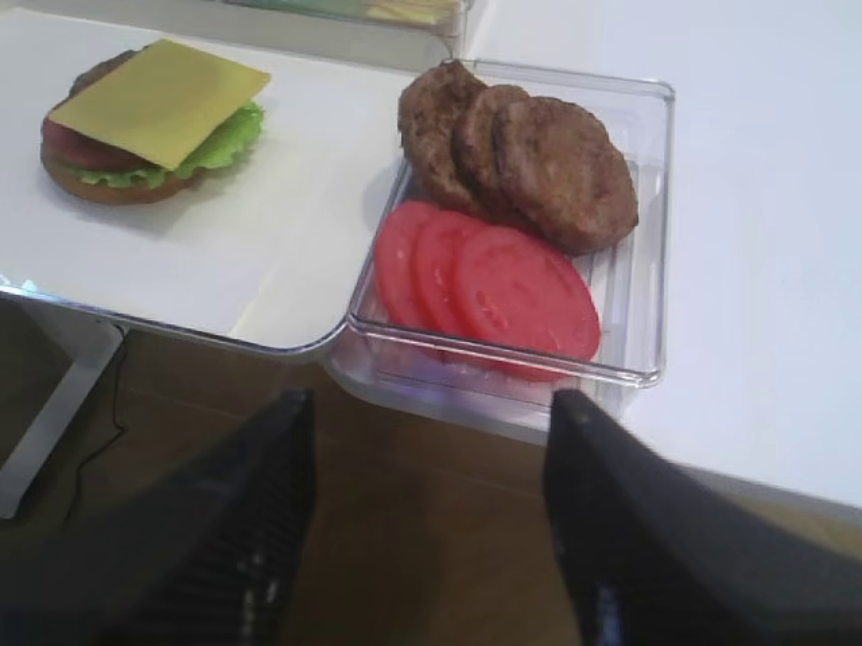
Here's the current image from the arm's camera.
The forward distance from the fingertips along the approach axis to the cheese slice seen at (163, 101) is 275 mm.
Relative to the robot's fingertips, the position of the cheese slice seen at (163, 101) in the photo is higher.
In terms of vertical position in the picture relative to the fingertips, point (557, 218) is further up.
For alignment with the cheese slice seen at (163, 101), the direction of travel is left.
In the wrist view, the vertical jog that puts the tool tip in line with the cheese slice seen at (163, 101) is 37 mm up.
